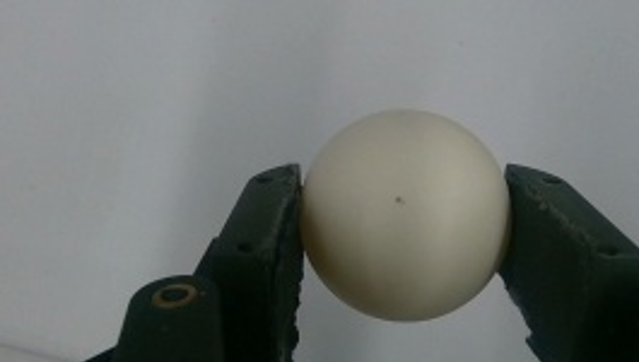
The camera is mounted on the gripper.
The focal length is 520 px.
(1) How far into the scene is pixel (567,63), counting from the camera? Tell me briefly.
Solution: I'd say 224 millimetres.
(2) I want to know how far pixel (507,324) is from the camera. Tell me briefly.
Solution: I'd say 215 millimetres.
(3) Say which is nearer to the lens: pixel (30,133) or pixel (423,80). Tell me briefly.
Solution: The closer one is pixel (423,80).
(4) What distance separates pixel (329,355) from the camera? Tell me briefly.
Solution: Depth: 230 millimetres.
